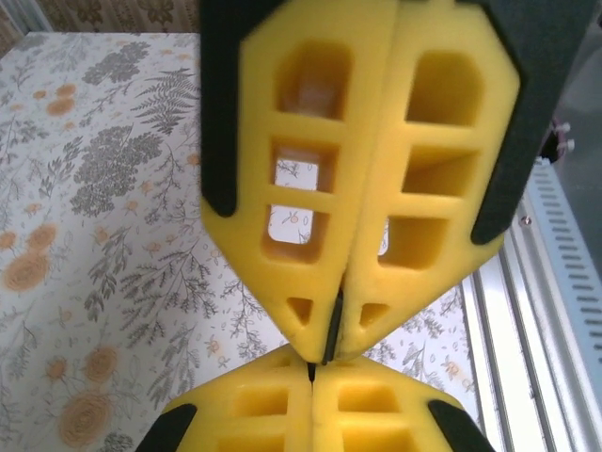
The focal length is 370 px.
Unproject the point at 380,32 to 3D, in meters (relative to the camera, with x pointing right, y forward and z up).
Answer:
(0.010, 0.049, 0.026)

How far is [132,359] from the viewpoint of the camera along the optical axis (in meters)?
0.316

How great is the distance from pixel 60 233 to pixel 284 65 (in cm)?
43.7

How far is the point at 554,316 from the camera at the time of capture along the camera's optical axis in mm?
321

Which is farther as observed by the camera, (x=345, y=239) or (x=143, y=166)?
(x=143, y=166)

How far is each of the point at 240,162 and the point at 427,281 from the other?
3.8 cm

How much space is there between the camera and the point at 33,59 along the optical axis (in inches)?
24.11

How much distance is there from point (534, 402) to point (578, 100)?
16.43 inches

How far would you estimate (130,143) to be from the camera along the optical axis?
478 millimetres

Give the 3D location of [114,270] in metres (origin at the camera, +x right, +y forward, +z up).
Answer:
(-0.192, 0.368, -0.045)

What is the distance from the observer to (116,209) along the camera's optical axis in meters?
0.414

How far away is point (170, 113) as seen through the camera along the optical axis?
20.14 inches

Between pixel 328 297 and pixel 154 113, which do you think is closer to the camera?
pixel 328 297

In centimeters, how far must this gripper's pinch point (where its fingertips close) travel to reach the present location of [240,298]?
26.0

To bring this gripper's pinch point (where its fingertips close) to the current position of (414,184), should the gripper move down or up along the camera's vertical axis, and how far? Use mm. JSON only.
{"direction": "up", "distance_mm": 43}

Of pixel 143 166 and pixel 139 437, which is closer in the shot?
pixel 139 437

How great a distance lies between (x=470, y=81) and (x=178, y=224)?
0.381 m

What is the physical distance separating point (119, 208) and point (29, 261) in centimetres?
10.2

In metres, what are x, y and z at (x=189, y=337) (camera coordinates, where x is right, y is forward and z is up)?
(-0.102, 0.325, -0.099)

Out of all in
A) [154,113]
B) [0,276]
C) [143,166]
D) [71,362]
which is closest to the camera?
[71,362]

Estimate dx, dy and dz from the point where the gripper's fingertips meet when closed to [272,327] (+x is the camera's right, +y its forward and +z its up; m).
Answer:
(-0.030, 0.233, -0.055)

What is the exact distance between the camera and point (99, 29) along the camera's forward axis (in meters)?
0.714

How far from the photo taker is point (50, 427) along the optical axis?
28.7 centimetres

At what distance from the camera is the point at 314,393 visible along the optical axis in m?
0.067

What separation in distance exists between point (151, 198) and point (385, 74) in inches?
16.33

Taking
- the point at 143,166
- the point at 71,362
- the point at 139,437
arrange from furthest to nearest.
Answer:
the point at 143,166 → the point at 71,362 → the point at 139,437

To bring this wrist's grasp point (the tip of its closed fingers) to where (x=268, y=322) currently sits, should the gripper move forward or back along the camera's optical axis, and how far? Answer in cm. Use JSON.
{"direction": "forward", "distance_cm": 23.6}
